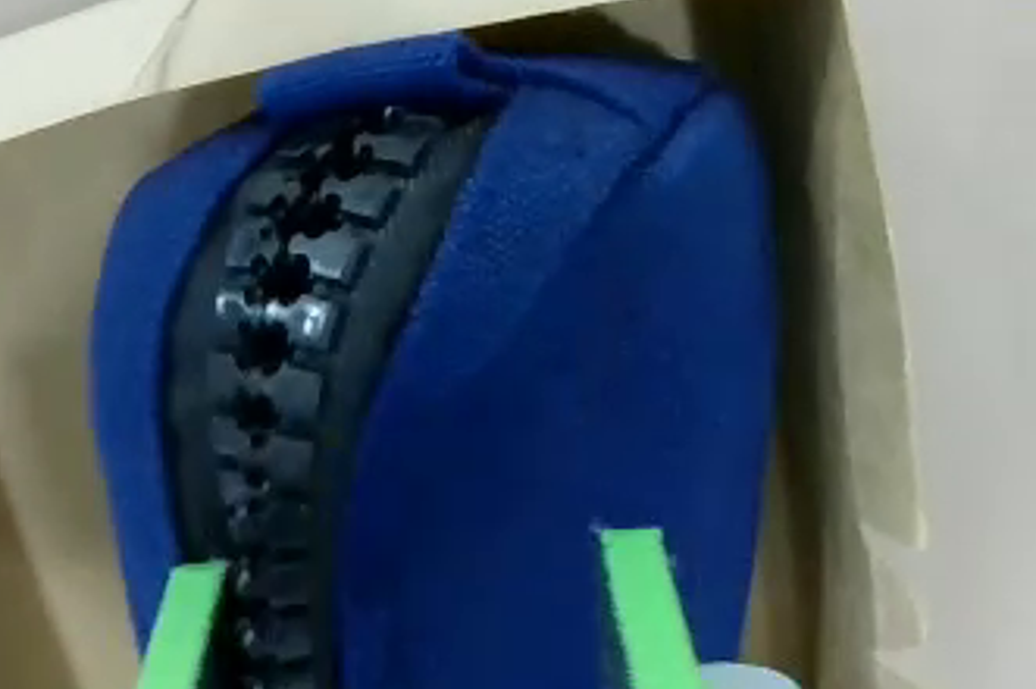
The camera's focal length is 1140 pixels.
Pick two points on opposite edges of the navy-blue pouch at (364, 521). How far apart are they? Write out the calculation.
True size ≈ 9.5 cm
Edges: (117, 521), (755, 521)
Size in the image = 755 - 117 = 638 px
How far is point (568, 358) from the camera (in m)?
0.142
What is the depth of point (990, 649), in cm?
26.1
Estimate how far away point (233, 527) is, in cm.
13.8
